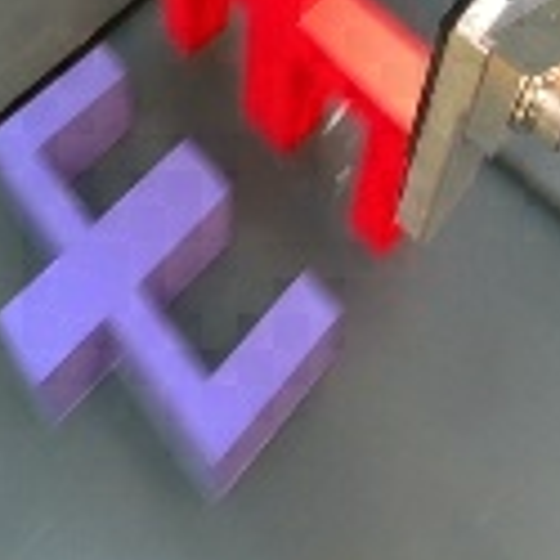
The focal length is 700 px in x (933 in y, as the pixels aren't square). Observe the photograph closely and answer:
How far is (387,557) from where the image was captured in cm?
27.8

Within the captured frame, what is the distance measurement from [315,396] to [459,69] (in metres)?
0.198

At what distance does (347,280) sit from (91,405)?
0.120m

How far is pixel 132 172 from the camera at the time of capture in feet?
1.120

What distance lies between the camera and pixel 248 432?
26.7cm

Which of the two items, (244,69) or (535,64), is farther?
(244,69)

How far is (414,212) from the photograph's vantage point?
0.453ft

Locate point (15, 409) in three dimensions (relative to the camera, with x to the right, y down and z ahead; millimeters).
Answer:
(-110, 41, 290)

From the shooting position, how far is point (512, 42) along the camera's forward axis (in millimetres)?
107

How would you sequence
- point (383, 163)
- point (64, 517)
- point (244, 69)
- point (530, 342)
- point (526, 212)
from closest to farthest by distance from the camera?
point (64, 517)
point (383, 163)
point (530, 342)
point (526, 212)
point (244, 69)

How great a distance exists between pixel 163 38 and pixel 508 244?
7.72 inches

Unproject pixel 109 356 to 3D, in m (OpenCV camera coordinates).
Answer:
(-0.071, 0.024, 0.293)

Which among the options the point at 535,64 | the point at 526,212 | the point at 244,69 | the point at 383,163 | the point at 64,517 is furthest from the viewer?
the point at 244,69

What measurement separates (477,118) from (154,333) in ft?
0.592

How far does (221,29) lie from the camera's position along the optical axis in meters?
0.383

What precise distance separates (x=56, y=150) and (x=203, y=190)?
7.4cm

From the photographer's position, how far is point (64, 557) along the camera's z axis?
0.882 ft

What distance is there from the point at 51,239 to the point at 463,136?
0.210 metres

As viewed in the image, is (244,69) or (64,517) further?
(244,69)

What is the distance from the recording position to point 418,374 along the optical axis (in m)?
0.309

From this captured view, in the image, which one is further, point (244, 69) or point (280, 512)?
point (244, 69)

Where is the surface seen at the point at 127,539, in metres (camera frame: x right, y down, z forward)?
(-0.058, 0.074, 0.273)

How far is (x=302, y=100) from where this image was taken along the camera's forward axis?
0.336 m
